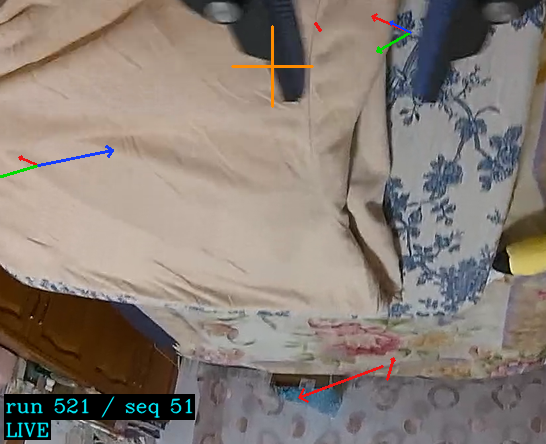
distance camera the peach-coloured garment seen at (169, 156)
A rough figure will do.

10in

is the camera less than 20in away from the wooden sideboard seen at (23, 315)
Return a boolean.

false

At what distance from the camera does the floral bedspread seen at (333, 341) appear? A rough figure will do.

48in

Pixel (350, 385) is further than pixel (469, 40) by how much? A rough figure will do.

77in

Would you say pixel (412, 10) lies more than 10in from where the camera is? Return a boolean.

false

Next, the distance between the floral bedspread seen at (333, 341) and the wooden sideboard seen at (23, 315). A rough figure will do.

49in

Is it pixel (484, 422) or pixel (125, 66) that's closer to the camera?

pixel (125, 66)

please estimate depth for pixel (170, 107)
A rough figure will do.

9in

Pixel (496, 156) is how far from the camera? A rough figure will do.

8in

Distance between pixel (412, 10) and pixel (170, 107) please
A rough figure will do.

6in

